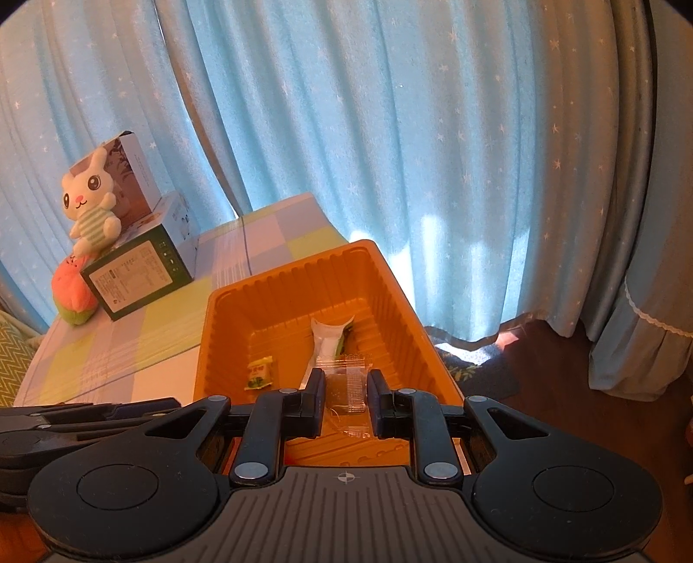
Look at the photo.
The distance from the camera to the point at x=591, y=250 is 83.3 cm.
The point at x=227, y=49 appears at a camera distance of 56.2 cm.
Along the camera's viewing axis, the point at x=121, y=318 is 53.4 cm out.
In this image, the depth of the point at x=552, y=68 is roughly 55.9 cm.
The camera sees the point at x=491, y=98 at a depth of 60.1 cm.
